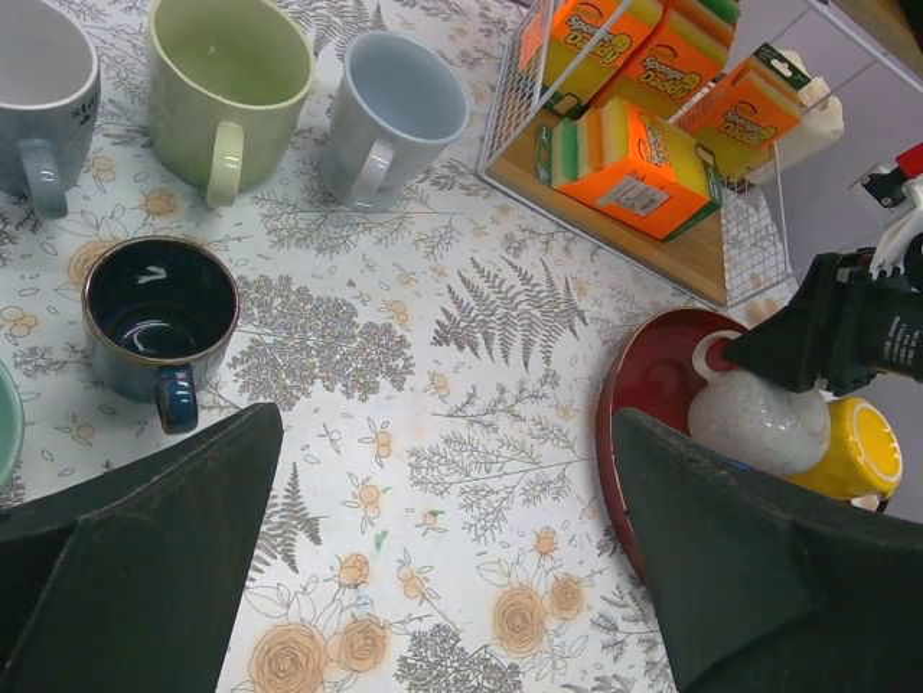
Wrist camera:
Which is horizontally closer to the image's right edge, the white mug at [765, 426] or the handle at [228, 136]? The white mug
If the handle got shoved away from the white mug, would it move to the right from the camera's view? No
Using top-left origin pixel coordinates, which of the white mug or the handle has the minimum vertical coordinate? The handle
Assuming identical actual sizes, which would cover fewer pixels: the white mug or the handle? The white mug
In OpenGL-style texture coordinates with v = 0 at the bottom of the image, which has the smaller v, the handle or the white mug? The white mug
